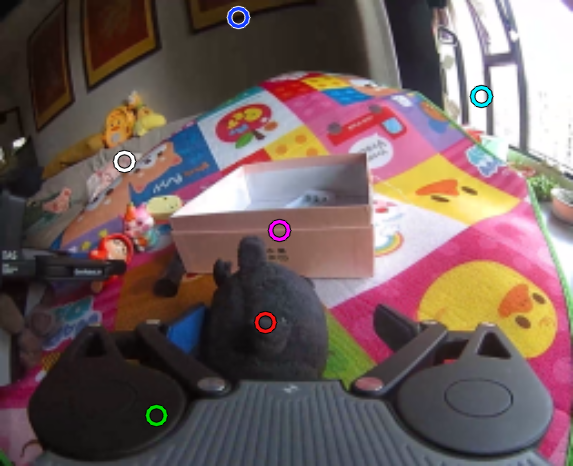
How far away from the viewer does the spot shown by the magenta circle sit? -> Approx. 224 millimetres.
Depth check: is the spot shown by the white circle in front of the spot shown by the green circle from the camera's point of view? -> Nope.
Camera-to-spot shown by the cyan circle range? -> Approx. 2246 millimetres.
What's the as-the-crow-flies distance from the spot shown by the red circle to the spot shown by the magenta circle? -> Approx. 131 millimetres.
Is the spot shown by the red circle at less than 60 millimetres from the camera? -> Nope.
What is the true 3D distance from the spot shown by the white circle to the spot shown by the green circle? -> Approx. 1390 millimetres.
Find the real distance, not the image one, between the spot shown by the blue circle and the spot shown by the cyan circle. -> Approx. 2919 millimetres.
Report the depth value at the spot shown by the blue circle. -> Approx. 1036 millimetres.
